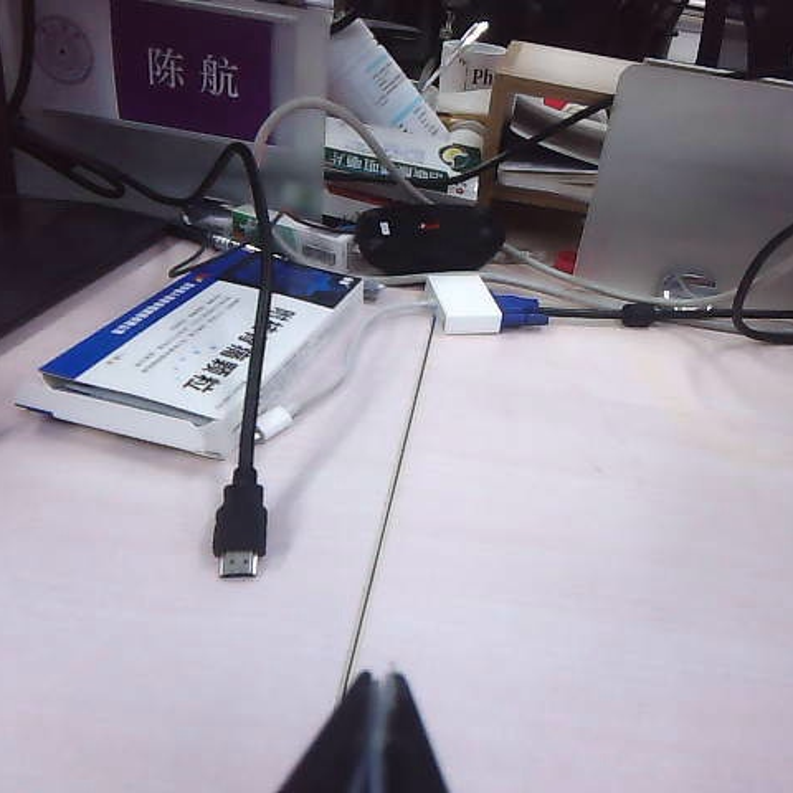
1. Along the approach direction, how far must the gripper still advance to reach the HDMI plug near (238, 536), in mm?
173 millimetres
2. How much does the wrist need to advance for the fingertips to be even with the blue-white box near (194, 347), in mm?
298 millimetres
